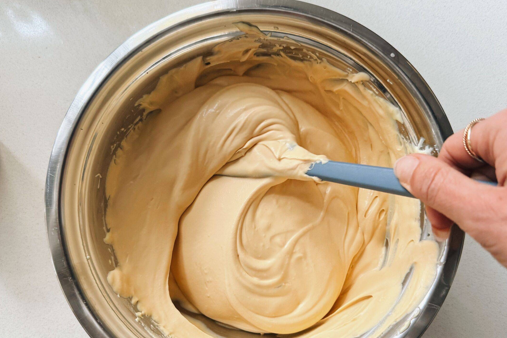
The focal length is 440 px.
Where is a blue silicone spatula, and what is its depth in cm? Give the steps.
Pixel: (363, 176)
Endpoints: (309, 168), (495, 185)
Span in the image = √((495 − 309)² + (185 − 168)²) = 187 px
Physical span ≈ 11.7 cm
Depth = focal length × physical span ÷ span in the image = 440 × 11.7 ÷ 187 = 27.5 cm
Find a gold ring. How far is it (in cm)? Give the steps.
Pixel: (469, 141)
Endpoints: (469, 122), (472, 157)
Span in the image = √((472 − 469)² + (157 − 122)²) = 35 px
Physical span ≈ 2.0 cm
Depth = focal length × physical span ÷ span in the image = 440 × 2.0 ÷ 35 = 25.1 cm
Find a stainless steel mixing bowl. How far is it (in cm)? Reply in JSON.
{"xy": [88, 205], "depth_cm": 29.2}
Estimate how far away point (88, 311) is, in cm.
27.3
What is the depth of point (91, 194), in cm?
29.4
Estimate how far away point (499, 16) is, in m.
0.328
